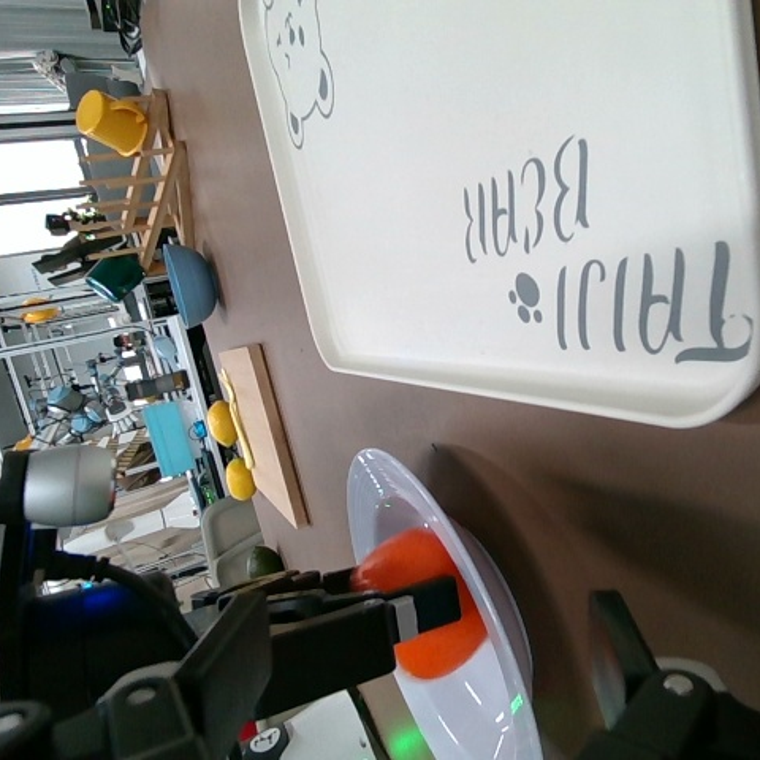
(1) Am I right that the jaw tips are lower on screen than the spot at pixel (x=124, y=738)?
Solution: Nope.
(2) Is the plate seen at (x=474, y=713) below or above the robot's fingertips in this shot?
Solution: In the shot, the plate seen at (x=474, y=713) is below the robot's fingertips.
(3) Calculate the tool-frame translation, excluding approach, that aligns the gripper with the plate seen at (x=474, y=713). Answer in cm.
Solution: You'd move 1.5 centimetres right and 15.9 centimetres down.
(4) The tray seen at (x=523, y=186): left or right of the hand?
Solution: My answer: right.
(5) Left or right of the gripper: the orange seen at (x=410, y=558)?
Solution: Hmm, left.
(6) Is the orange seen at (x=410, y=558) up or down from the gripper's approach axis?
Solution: It's down.
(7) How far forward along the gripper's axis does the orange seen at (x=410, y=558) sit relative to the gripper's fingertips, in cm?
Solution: 15.0 centimetres along the approach axis.
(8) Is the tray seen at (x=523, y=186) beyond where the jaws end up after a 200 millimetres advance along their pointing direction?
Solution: nope
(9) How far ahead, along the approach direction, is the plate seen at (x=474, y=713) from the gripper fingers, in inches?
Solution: That'd be 7.1 inches.
